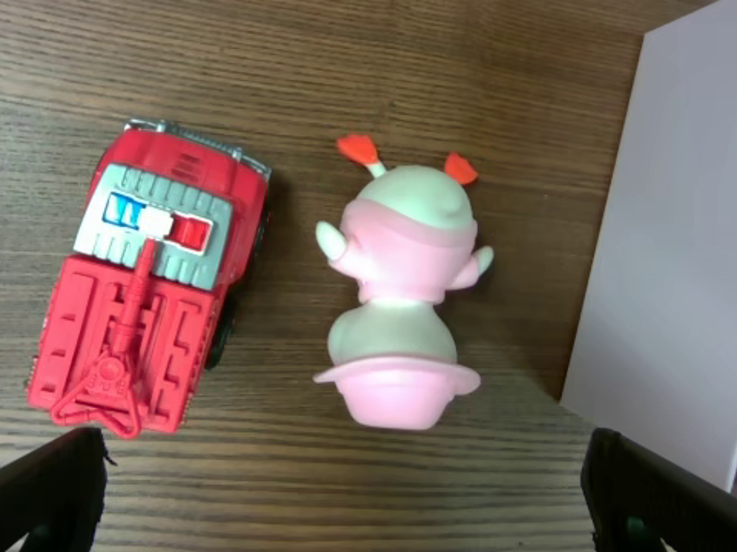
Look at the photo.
Dragging the mouse pointer from the pink toy to the red car in this image, which way would it move, right or left?
left
Reading the picture like a line of English text, which of the pink toy or the red car would you reach last?
the pink toy
